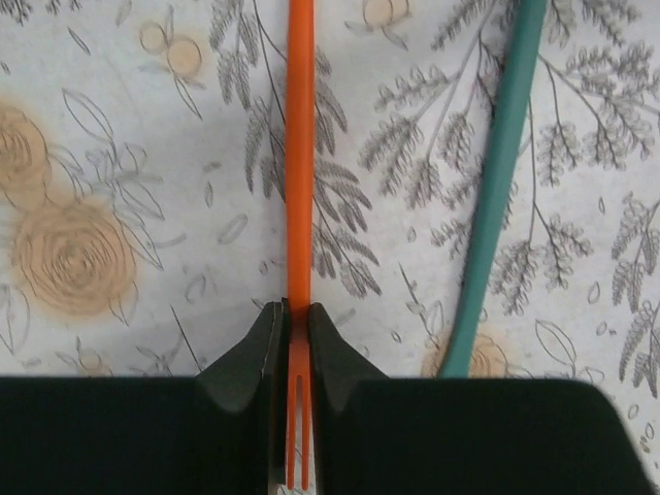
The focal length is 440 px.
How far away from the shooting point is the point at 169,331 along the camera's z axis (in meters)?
0.153

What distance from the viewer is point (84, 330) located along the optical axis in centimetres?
15.3

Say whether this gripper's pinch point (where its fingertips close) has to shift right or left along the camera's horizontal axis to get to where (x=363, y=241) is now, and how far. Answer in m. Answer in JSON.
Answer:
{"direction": "right", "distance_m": 0.022}

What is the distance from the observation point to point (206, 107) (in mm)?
137

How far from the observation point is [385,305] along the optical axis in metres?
0.152

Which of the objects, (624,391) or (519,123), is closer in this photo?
(519,123)

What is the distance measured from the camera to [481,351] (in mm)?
156

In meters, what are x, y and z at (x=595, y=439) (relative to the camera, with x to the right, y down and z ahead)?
(0.019, 0.014, 0.032)

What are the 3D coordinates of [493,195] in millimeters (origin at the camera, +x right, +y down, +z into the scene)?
(51, -16, 141)

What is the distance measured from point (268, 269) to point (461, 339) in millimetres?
69

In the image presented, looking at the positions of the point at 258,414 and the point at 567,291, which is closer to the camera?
the point at 258,414

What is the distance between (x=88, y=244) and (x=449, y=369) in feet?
0.429

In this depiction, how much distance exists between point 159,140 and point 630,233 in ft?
0.506

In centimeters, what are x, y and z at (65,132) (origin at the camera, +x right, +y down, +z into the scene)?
(-8.6, -3.7, 13.8)

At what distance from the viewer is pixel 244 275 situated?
149mm

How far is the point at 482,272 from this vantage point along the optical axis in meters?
0.147

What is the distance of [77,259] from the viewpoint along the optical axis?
147 mm

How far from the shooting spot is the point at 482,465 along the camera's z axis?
3.1 cm

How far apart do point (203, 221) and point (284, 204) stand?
0.090ft

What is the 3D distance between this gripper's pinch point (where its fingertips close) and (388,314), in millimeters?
31

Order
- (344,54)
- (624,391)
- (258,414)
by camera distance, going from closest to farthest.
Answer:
(258,414) → (344,54) → (624,391)

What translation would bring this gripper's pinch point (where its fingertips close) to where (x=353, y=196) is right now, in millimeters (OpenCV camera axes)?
(18, -37, -5)

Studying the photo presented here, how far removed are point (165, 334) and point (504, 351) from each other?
0.118 m

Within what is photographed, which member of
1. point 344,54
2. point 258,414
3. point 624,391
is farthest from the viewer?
point 624,391

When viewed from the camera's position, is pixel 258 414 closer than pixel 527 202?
Yes

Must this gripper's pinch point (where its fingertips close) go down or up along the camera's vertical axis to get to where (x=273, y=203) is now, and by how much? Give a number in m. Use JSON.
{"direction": "up", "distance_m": 0.035}
